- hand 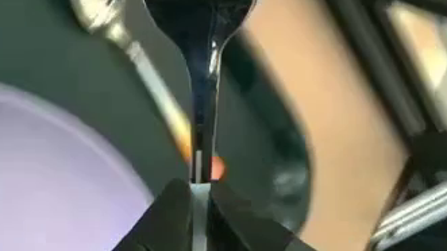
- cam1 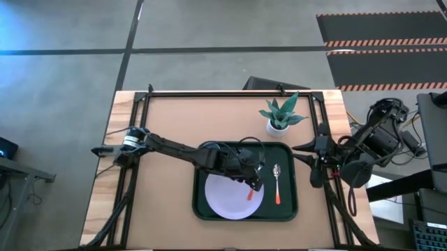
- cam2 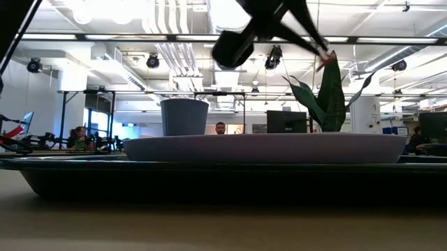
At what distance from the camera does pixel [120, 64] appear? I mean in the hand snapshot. 318 millimetres.
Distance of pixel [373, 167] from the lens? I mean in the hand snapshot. 488 millimetres.
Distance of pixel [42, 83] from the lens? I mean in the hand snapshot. 269 millimetres.
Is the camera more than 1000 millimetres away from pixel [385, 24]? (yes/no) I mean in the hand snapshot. No.
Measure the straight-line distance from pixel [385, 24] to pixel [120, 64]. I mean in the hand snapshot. 286 millimetres.
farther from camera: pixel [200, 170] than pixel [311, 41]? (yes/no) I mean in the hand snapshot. No.
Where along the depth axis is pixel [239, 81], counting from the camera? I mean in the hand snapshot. 363 millimetres.
